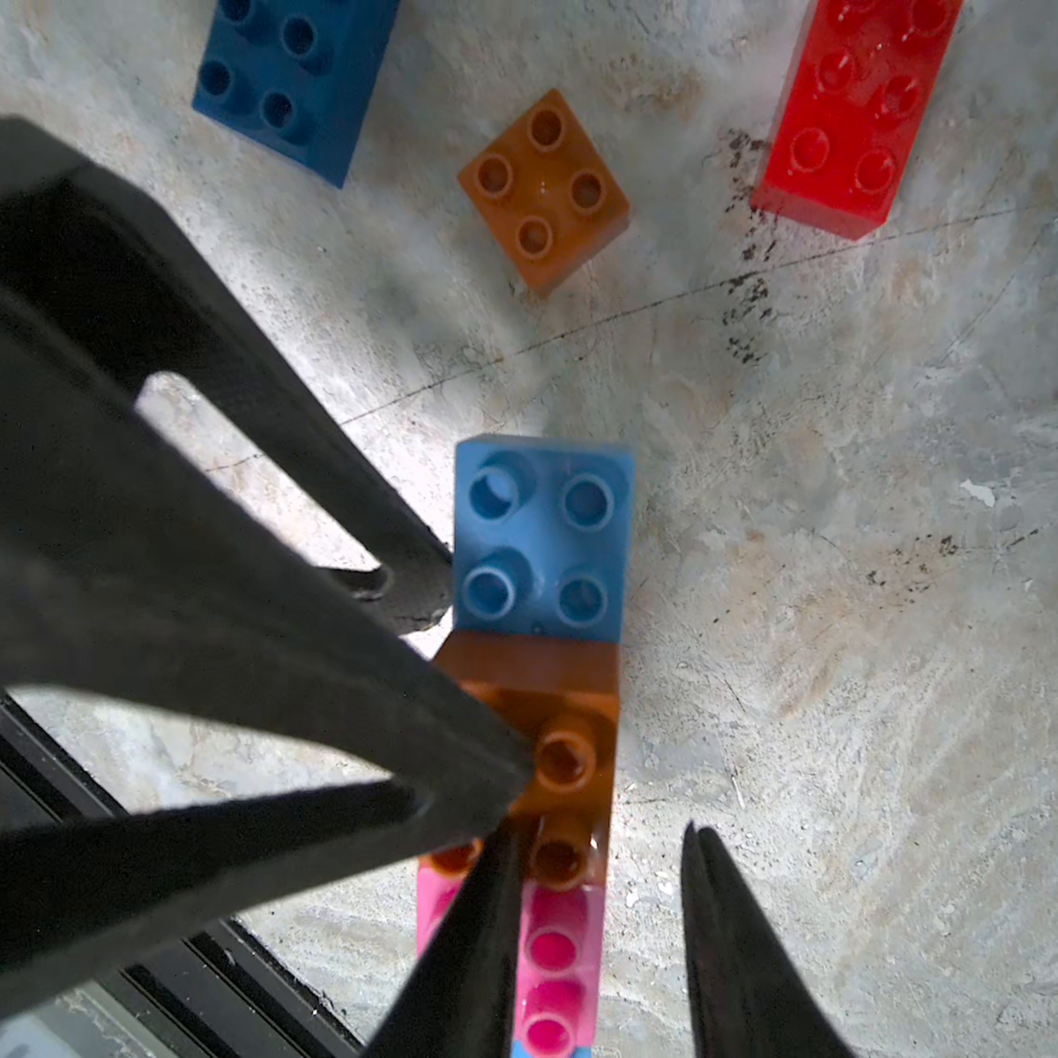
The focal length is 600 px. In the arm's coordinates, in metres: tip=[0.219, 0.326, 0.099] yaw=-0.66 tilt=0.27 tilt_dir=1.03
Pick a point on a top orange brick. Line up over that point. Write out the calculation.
Top orange brick: pixel (552, 204)
Spot straight below the gripper: (587, 863)
Offset right in the picture ≈ -0.011 m
Offset up in the picture ≈ 0.113 m
Picture right, in the arm's axes = (cos(yaw), sin(yaw)) = (cos(-0.66), sin(-0.66)) = (0.790, -0.613)
Picture up, in the arm's axes = (-sin(yaw), cos(yaw)) = (0.613, 0.790)
Move = offset right × picture right + offset up × picture up = -0.011 × (0.790, -0.613) + 0.113 × (0.613, 0.790) = (0.061, 0.096) m
New position = tip + move = (0.219, 0.326) + (0.061, 0.096) = (0.280, 0.422) m
Length of the move = √(0.061² + 0.096²) = 0.114 m
Lined up before the move (within 0.02 m)? 0.114 ≥ 0.02, so no
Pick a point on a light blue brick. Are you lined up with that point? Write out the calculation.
Light blue brick: pixel (540, 494)
Spot straight below the gripper: (587, 863)
Offset right in the picture ≈ -0.008 m
Offset up in the picture ≈ 0.053 m
Picture right, in the arm's axes = (cos(yaw), sin(yaw)) = (cos(-0.66), sin(-0.66)) = (0.790, -0.613)
Picture up, in the arm's axes = (-sin(yaw), cos(yaw)) = (0.613, 0.790)
Move = offset right × picture right + offset up × picture up = -0.008 × (0.790, -0.613) + 0.053 × (0.613, 0.790) = (0.026, 0.047) m
New position = tip + move = (0.219, 0.326) + (0.026, 0.047) = (0.245, 0.373) m
Length of the move = √(0.026² + 0.047²) = 0.054 m
Lined up (within 0.02 m)? 0.054 ≥ 0.02, so no
